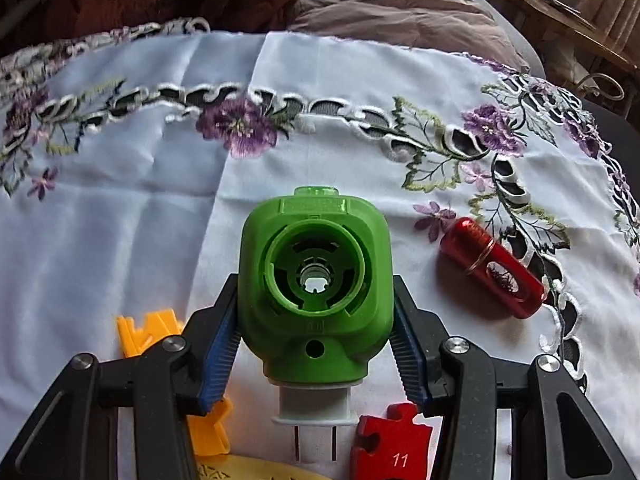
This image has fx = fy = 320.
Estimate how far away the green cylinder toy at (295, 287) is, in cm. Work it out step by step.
Actual size: about 4.5 cm
Endpoints: (238, 287), (392, 287)
Size in pixels = 392 - 238 = 154 px
Depth = focal length * actual size / size in pixels = 320 * 4.5 / 154 = 9.4 cm
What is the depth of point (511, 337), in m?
0.145
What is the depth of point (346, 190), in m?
0.192
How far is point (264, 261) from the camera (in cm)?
8.3
